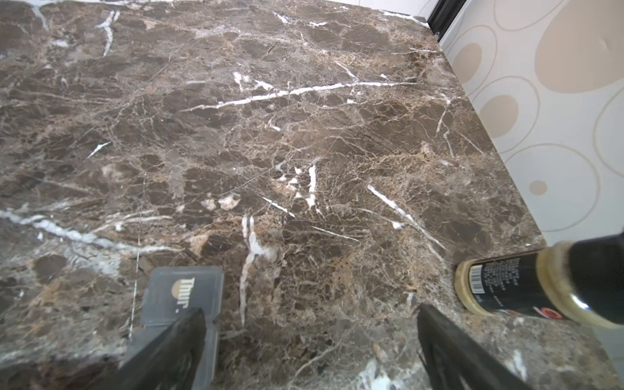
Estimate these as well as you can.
(1) What's the distance between the gripper's fingertips and the dark jar at <520, 287> in inches? Round it.
Solution: 5 inches
